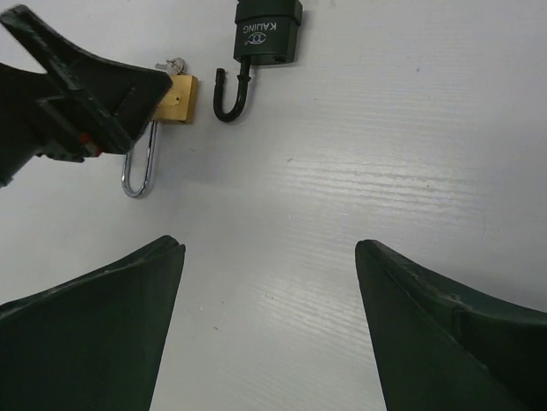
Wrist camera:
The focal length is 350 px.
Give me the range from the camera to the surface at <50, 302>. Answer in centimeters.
7.6

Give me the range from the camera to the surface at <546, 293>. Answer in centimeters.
20.4

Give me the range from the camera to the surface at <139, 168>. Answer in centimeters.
37.6

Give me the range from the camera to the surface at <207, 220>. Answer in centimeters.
32.7

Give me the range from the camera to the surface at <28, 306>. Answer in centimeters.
7.3

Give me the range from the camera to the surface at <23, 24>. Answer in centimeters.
18.4

